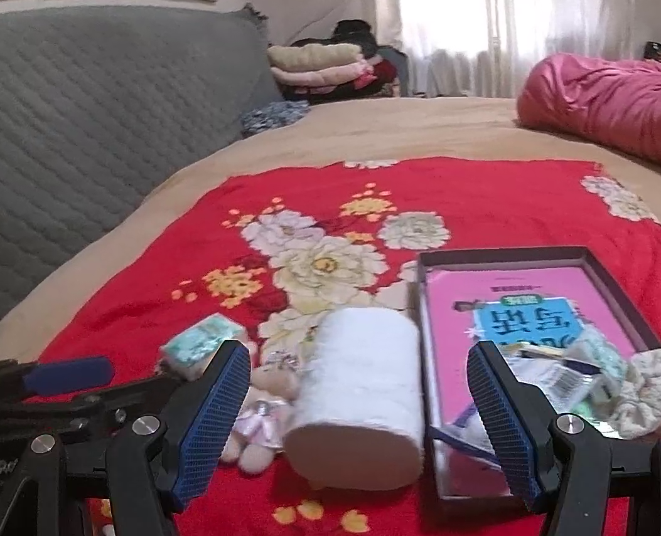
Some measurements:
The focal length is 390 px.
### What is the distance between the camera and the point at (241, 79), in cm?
Roughly 150.4cm from the viewpoint.

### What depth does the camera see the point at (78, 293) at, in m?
Its depth is about 0.537m.

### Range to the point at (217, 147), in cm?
Roughly 130.5cm from the viewpoint.

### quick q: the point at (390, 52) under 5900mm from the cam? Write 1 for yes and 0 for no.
1

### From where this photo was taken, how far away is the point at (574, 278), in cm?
It's about 40.2cm away.

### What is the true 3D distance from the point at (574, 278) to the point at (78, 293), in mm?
About 719mm, straight-line.

